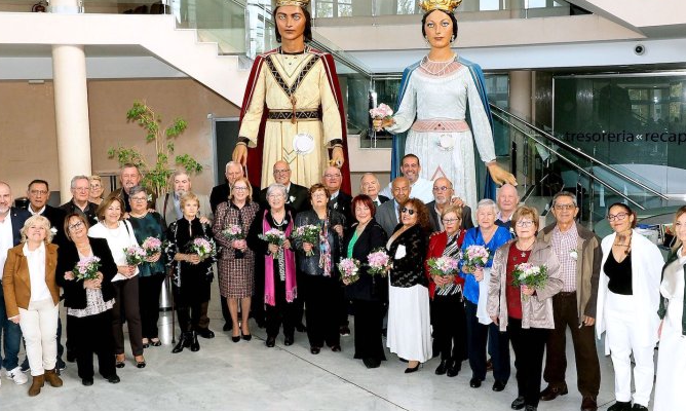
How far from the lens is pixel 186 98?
580 inches

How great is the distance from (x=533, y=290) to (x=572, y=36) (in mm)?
7661

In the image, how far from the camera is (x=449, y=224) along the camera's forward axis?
5.92 meters

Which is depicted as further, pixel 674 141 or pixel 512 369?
pixel 674 141

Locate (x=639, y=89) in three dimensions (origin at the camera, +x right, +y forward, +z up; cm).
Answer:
(592, 1553, 231)

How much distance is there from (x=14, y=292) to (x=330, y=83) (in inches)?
146

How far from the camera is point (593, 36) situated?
11.6 meters

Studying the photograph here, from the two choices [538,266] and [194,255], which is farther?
[194,255]

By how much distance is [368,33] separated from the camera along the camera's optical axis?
1238cm

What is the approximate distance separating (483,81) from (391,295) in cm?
249

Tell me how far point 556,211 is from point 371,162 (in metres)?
4.60

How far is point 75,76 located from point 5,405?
5.21 meters

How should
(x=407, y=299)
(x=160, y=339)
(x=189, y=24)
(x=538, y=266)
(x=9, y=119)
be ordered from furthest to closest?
(x=9, y=119) > (x=189, y=24) > (x=160, y=339) > (x=407, y=299) > (x=538, y=266)

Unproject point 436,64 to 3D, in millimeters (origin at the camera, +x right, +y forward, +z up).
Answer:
(900, 7398, 1354)

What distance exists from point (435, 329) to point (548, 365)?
94 cm

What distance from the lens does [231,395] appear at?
575 centimetres

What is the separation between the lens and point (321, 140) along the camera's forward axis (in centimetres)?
791

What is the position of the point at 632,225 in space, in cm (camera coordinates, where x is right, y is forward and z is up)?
(194, 519, -13)

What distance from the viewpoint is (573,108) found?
16.1 m

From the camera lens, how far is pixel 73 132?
9768 mm

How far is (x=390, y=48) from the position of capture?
1243 cm

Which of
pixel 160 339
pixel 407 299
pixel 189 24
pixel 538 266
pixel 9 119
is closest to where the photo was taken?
pixel 538 266
